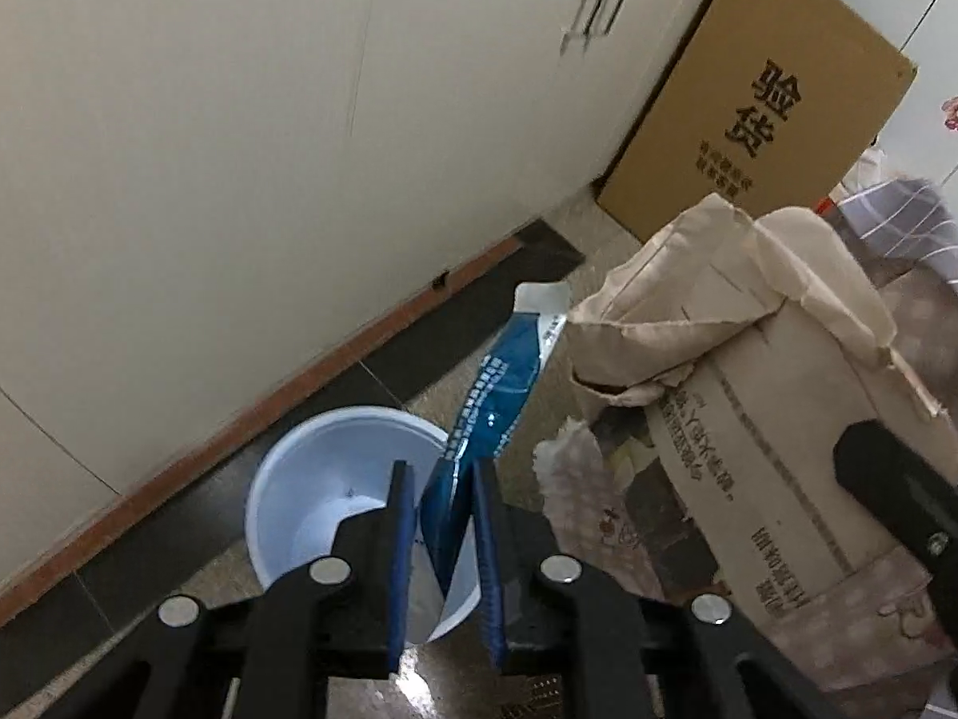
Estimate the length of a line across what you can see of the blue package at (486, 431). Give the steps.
Physical span: about 1.4 cm
Edges: (457, 419), (508, 441)
Span in the image = sqrt((508 - 457)^2 + (441 - 419)^2) = 56 px
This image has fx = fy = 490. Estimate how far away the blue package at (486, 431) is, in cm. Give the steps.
Depth = focal length * physical span / span in the image = 490 * 1.4 / 56 = 12.2 cm
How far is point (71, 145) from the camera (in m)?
0.214
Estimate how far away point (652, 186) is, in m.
1.059
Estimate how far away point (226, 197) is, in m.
0.358
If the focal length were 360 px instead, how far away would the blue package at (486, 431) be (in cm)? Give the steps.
Depth = focal length * physical span / span in the image = 360 * 1.4 / 56 = 9.0 cm
